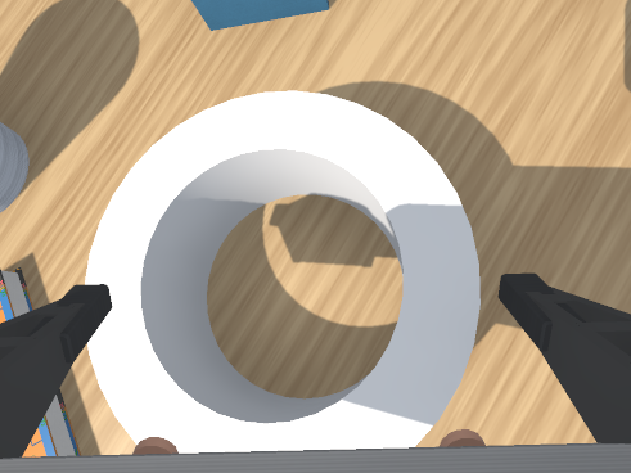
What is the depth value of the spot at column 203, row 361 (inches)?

6.2 in

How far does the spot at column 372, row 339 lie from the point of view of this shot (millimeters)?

169 mm

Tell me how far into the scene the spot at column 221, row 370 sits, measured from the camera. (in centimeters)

16.4 cm

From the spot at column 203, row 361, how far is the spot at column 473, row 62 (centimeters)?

15.0 cm

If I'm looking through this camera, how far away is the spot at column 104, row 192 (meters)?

0.202 m

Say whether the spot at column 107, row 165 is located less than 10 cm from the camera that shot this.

No

